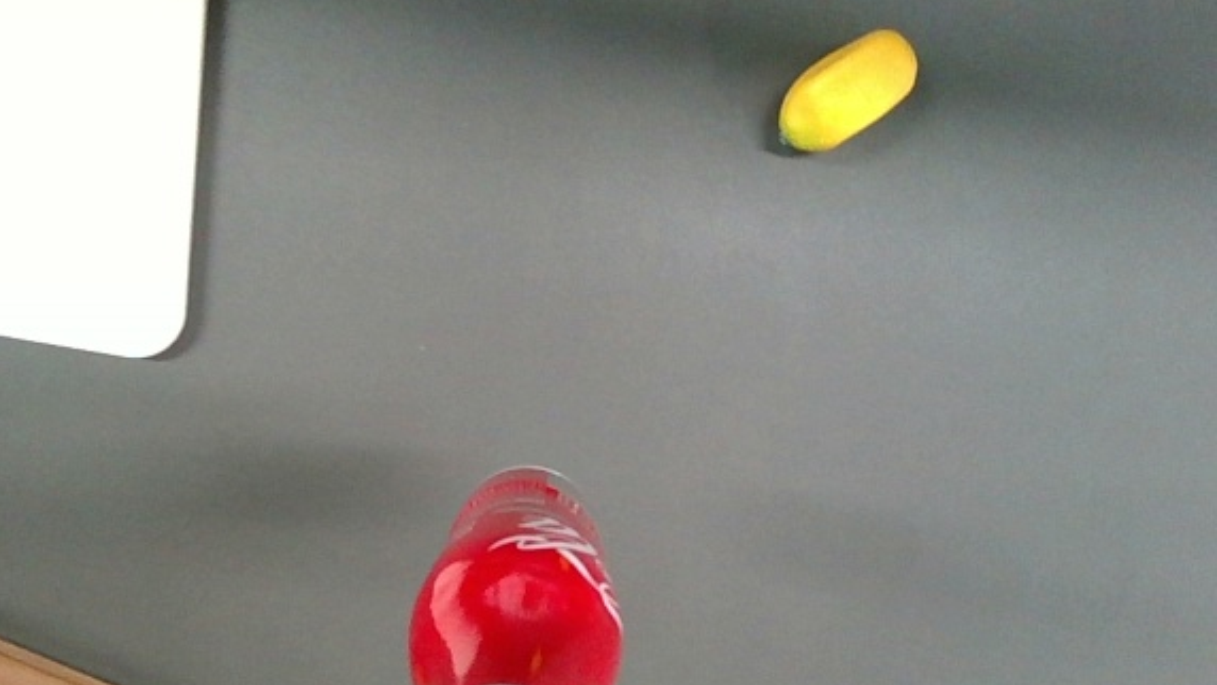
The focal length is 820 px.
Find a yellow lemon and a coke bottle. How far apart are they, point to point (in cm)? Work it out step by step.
Yellow lemon: pixel (856, 84), depth ≈ 46.9 cm
Coke bottle: pixel (515, 632), depth ≈ 16.8 cm
Difference across the image ≈ 31.3 cm
Depth difference = 46.9 − 16.8 = 30.1 cm
Total distance = √(difference across the image² + depth difference²) = √(31.3² + 30.1²) = 43.4 cm
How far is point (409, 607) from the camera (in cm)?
59.9
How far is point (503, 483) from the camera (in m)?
0.275
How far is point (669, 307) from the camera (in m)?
0.546
